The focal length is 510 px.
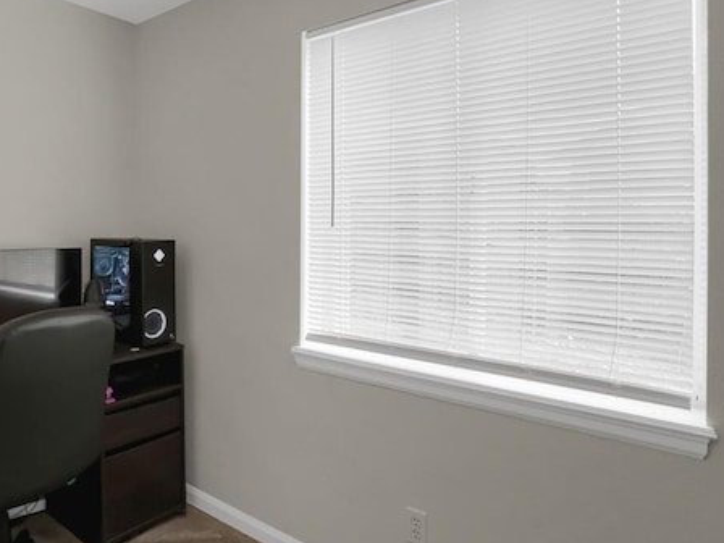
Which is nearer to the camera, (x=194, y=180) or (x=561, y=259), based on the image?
(x=561, y=259)

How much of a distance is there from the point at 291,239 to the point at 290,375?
1.91 feet

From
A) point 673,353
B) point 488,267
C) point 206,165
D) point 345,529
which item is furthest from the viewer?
point 206,165

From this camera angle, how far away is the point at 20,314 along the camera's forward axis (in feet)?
7.20

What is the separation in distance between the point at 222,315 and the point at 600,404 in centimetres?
161

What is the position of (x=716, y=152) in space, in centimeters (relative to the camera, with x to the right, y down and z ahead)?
(87, -30, 136)

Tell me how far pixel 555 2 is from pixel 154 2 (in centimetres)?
194

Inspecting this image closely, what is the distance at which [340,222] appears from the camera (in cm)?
208

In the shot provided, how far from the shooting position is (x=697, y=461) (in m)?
1.41

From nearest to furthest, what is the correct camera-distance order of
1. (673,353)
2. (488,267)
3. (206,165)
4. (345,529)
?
(673,353) → (488,267) → (345,529) → (206,165)

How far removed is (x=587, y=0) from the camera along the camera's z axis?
154 cm

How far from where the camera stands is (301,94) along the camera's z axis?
209 centimetres

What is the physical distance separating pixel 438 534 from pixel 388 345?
0.66 m

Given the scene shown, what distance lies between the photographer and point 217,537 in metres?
2.31

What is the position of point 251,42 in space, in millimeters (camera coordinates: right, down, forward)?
(-503, -1036, 2233)

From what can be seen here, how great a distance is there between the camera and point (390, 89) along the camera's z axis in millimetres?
1915

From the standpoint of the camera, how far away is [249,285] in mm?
2308

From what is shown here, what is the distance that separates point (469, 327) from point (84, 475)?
1.78 m

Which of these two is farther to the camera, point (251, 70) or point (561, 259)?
point (251, 70)

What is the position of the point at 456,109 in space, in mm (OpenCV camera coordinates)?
(316, -556, 1767)

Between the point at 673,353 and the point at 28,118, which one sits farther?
the point at 28,118

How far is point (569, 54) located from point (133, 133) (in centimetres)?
229

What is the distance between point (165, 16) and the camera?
102 inches
